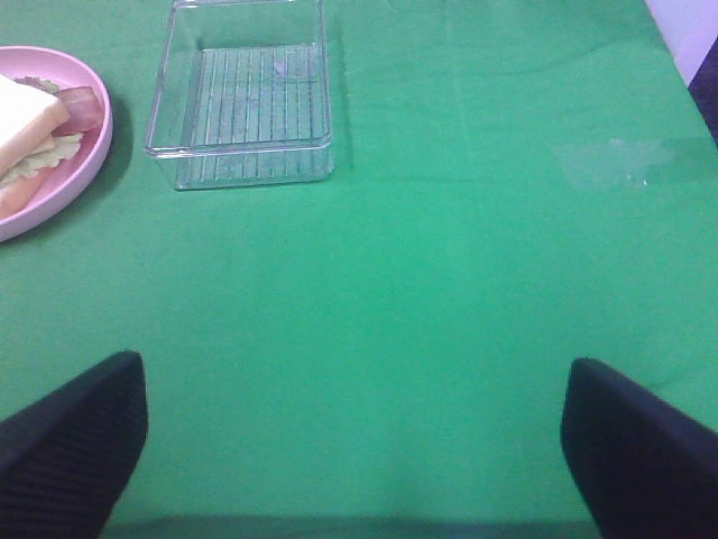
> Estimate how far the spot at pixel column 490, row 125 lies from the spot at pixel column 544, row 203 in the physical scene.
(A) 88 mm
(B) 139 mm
A
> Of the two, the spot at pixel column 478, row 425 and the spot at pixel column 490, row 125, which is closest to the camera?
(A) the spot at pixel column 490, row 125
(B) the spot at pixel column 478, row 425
B
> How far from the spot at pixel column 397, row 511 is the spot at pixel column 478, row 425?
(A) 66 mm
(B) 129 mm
A
